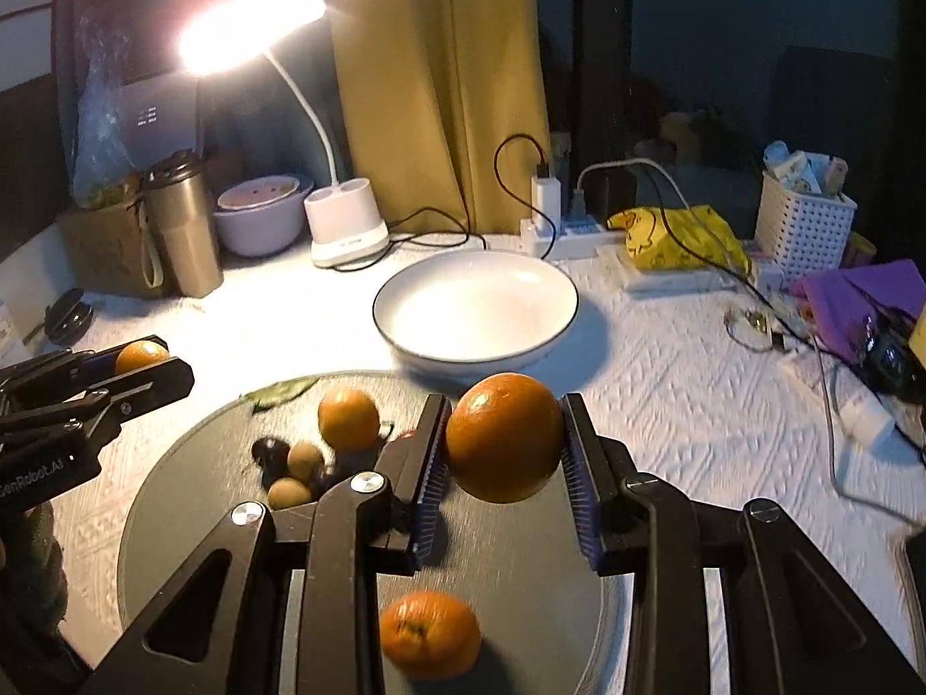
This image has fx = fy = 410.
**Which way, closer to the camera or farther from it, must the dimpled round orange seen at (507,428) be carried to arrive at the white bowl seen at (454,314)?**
Farther.

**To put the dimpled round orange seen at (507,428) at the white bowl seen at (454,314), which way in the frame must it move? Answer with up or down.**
Up.

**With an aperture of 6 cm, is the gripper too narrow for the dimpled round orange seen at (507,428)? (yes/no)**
No.

